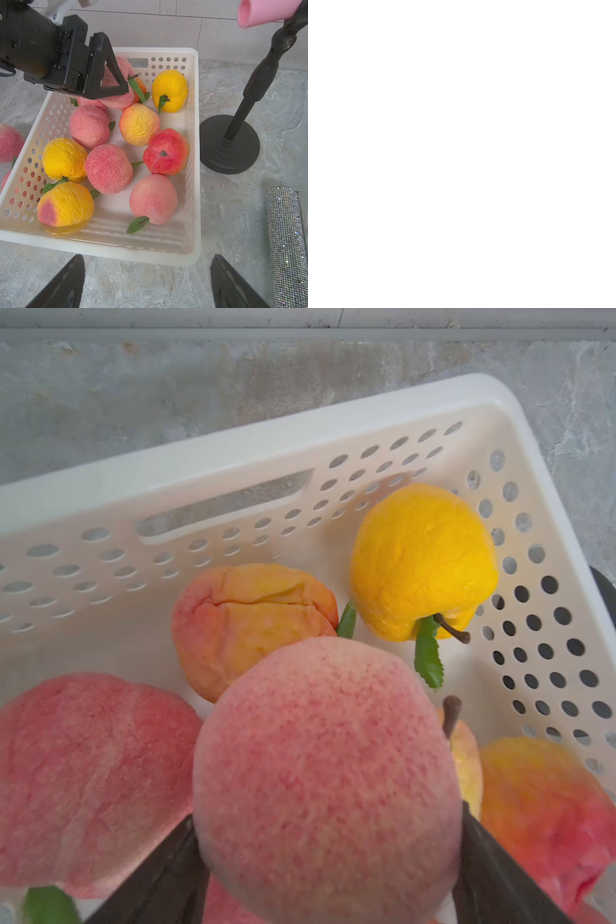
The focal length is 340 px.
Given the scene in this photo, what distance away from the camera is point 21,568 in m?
0.108

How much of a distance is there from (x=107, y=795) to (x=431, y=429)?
0.159 metres

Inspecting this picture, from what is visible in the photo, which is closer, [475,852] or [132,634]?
[475,852]

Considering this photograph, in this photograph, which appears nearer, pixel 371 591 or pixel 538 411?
pixel 371 591

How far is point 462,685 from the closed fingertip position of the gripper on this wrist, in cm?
13.2

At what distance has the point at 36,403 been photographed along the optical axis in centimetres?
18.0

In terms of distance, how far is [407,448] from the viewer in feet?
0.454

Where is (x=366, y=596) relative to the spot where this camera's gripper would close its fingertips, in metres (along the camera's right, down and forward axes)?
(0.018, -0.061, 0.057)

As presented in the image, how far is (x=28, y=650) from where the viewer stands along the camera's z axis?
15.1 centimetres

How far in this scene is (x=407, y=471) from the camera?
6.15 inches

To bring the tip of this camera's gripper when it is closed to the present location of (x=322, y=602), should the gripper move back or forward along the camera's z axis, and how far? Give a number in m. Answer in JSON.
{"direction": "forward", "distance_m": 0.043}

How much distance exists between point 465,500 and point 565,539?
1.85 inches

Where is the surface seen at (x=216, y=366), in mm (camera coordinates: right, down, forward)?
(-50, -130, 203)

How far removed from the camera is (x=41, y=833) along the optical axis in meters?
0.093

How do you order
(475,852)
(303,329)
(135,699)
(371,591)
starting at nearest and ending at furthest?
(475,852) → (135,699) → (371,591) → (303,329)

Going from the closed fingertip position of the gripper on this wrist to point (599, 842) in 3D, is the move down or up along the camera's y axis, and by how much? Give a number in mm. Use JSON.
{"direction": "down", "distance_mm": 29}

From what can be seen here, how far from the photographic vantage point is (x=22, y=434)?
176mm

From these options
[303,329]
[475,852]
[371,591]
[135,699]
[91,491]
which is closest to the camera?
[475,852]

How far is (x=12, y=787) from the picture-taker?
9.6 cm

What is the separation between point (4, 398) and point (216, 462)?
14.6 centimetres

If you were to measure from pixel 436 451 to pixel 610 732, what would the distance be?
0.139 metres

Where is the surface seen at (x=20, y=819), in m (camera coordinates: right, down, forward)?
(-0.074, 0.049, 0.093)

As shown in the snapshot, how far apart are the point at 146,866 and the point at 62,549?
8.4 cm

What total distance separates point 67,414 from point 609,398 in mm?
373

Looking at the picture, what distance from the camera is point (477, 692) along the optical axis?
7.69 inches

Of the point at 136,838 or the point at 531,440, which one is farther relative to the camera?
the point at 531,440

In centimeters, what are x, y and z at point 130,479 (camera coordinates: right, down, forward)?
(-4.8, -3.5, 10.0)
